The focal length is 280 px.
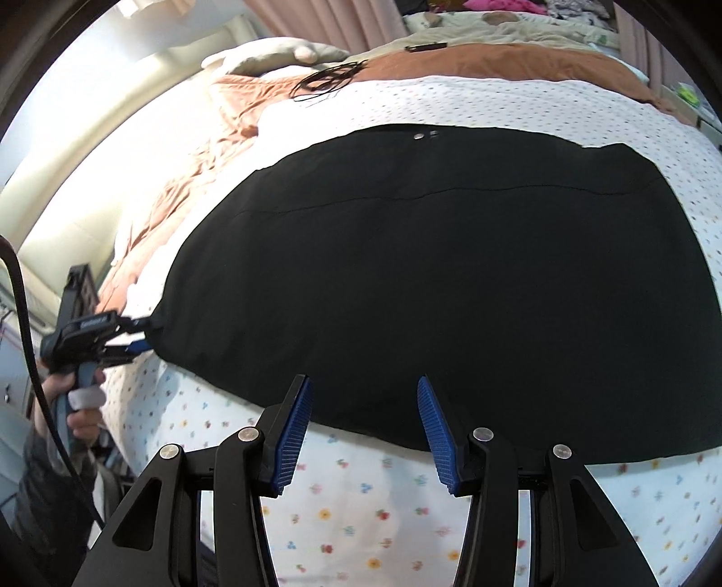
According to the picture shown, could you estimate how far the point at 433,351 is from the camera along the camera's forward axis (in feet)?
0.558

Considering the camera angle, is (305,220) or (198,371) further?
(305,220)

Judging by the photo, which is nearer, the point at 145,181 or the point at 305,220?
the point at 305,220

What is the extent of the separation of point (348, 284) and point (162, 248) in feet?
1.823

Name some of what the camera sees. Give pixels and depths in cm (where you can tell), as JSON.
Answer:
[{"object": "brown blanket", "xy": [497, 63]}, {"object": "large black garment", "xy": [429, 271], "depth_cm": 20.5}, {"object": "white flowered sheet", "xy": [361, 497], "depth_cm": 13.3}]

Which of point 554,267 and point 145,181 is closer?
point 554,267

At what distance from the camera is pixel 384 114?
1.579 ft

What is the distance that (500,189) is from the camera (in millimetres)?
228

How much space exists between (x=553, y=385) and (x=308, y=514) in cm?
16.5

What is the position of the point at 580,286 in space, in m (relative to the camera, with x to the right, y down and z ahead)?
(0.154, -0.017, 0.155)

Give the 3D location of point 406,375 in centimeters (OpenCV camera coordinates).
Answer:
(2.6, 4.0, 16.7)

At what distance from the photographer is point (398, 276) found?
21.3 centimetres

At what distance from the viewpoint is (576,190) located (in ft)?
0.657

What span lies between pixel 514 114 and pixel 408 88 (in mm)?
288

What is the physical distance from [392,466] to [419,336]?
8.4cm

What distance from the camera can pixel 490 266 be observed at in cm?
18.9

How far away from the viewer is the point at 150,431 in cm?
21.9

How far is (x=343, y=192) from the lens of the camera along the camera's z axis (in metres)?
0.298
